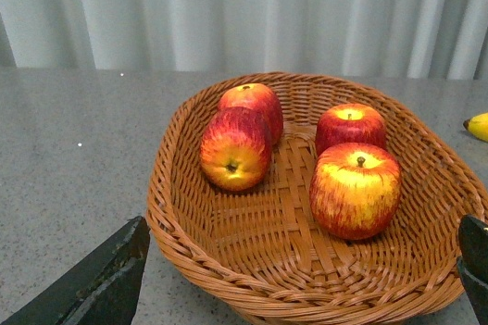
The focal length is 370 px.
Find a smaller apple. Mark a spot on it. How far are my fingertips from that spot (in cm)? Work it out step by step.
Where the fingertips would meet: pixel (296, 222), depth ~ 10.2 cm
Smaller apple: pixel (348, 122), depth ~ 33.4 cm
Forward = object depth - fingertip depth = 33.4 - 10.2 = 23.2 cm
Right of the fingertips ~ 6.7 cm
Down from the fingertips ~ -4.1 cm
Total distance = sqrt(forward**2 + right**2 + down**2) = sqrt(23.2**2 + 6.7**2 + (-4.1)**2) = 24.5 cm
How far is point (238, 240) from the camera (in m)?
0.28
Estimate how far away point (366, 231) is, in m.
0.27
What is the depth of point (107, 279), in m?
0.08
